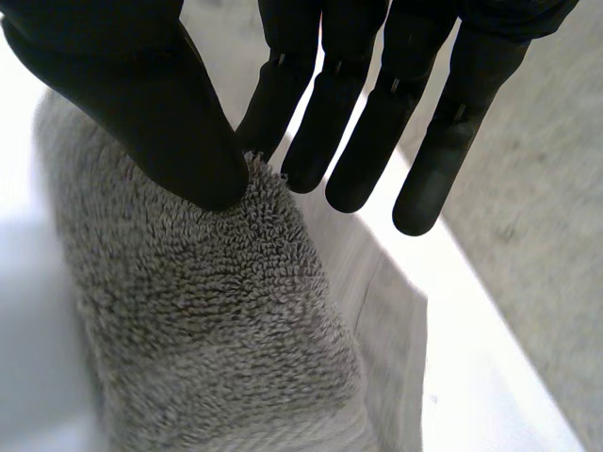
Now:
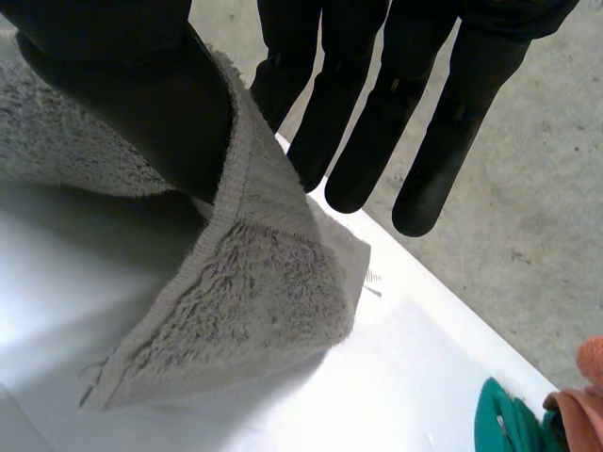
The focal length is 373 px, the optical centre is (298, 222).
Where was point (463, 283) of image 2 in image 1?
[546, 360]
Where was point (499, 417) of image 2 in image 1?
out of view
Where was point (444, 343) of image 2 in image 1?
[511, 411]
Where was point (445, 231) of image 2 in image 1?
[544, 299]
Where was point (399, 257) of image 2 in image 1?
[486, 309]
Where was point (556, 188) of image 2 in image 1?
out of view
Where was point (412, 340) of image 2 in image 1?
[480, 394]
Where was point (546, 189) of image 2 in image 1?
out of view
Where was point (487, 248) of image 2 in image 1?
[588, 334]
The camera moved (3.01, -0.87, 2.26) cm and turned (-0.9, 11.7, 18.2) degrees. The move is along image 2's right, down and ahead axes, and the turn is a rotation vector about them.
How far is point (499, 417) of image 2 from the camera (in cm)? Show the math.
In image 1: out of view, so can't triangulate
Depth by eye ≈ 31.6 cm
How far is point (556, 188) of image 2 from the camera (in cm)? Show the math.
In image 1: out of view, so can't triangulate
Depth by eye ≈ 51.0 cm
